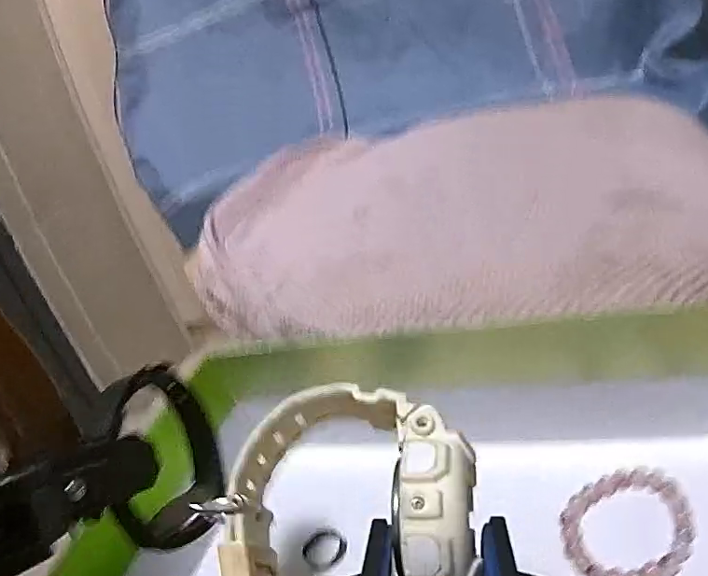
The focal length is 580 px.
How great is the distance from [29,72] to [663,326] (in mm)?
1267

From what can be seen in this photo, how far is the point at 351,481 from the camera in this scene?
27.3cm

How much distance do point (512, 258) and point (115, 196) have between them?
1177 mm

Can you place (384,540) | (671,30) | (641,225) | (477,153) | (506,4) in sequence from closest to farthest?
(384,540)
(641,225)
(477,153)
(671,30)
(506,4)

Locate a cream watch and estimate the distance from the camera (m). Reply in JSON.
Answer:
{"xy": [433, 505], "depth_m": 0.110}

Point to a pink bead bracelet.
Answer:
[626, 530]

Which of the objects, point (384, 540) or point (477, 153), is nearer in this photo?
point (384, 540)

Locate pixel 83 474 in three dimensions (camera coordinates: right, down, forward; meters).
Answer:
(-0.077, 0.048, 0.142)

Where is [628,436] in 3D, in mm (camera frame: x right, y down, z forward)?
(118, 62, 223)

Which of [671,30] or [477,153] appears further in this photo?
[671,30]

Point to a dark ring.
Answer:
(323, 549)

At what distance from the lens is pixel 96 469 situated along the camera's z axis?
148 mm

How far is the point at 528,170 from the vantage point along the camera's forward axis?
1.163 feet

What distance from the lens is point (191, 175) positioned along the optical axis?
33.48 inches

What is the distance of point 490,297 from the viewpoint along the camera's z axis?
0.813 feet

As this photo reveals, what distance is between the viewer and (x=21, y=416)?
0.251 metres

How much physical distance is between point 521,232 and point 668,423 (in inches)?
4.65

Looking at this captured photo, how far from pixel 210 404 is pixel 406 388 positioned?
108 millimetres

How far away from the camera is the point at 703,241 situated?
0.228 m

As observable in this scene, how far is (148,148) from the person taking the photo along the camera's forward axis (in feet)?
2.820
